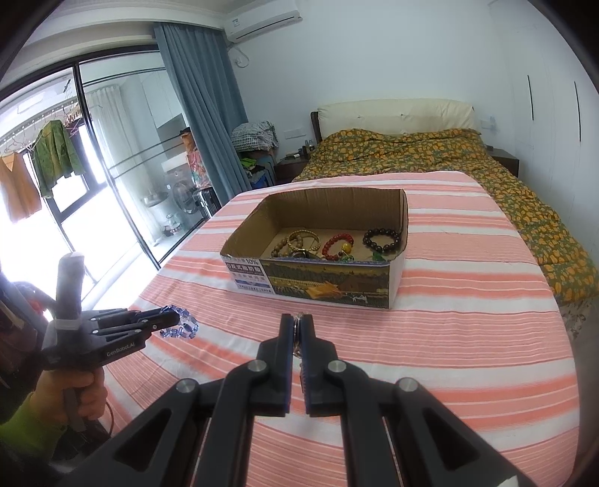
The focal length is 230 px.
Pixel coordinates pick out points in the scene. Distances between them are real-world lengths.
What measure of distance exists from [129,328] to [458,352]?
37.1 cm

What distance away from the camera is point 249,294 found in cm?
39.9

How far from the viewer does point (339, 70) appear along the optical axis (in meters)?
1.724

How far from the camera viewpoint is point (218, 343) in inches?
12.73

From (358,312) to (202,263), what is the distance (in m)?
0.387

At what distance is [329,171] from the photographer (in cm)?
178.0

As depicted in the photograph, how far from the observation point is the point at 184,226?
278.4cm

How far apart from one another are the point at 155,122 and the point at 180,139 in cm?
57.8

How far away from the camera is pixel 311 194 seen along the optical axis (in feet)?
1.494

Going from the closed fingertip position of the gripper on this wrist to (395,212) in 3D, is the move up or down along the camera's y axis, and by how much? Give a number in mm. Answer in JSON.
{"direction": "up", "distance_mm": 124}

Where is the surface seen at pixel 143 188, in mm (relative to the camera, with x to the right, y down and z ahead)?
(-2101, -976, 2560)

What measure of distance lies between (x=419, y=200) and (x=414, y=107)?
6.239ft

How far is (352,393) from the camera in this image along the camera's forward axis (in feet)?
0.199

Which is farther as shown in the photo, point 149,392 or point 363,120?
point 363,120

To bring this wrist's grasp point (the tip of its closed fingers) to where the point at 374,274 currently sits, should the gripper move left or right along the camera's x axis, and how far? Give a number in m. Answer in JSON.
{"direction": "right", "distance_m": 0.094}

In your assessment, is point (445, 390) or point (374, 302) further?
point (374, 302)

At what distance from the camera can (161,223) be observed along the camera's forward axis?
282.4 centimetres

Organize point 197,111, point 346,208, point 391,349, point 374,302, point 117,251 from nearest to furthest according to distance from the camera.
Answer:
point 391,349, point 374,302, point 346,208, point 197,111, point 117,251

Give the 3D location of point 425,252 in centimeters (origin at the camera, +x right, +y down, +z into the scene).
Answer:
(22.7, -1.1, 35.8)

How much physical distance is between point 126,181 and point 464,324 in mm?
3408

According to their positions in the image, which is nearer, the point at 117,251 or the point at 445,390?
the point at 445,390

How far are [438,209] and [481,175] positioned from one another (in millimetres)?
1264

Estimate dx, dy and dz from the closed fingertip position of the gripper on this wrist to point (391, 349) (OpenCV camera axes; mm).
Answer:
(116, 74, 119)

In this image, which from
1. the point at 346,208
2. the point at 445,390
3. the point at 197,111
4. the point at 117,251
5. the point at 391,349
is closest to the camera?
the point at 445,390

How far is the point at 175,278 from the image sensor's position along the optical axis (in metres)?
0.502

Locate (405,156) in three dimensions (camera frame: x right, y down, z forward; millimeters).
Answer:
(926, -864, 1649)

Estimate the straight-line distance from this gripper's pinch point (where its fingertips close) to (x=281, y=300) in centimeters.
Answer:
24.2
